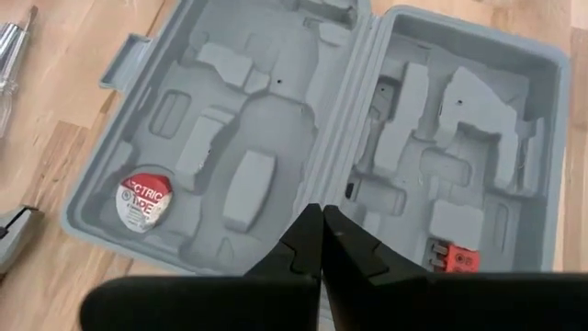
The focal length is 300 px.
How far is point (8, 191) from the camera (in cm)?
18.5
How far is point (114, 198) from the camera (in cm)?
17.5
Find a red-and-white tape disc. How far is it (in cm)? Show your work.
Position in the image: (148, 197)
Endpoints: (124, 223), (159, 174)
Size in the image = √((159 − 124)² + (223 − 174)²) = 60 px
True size ≈ 3.4 cm
Distance from the camera = focal length × true size / size in the image = 300 × 3.4 / 60 = 17.0 cm
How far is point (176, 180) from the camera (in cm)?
18.2
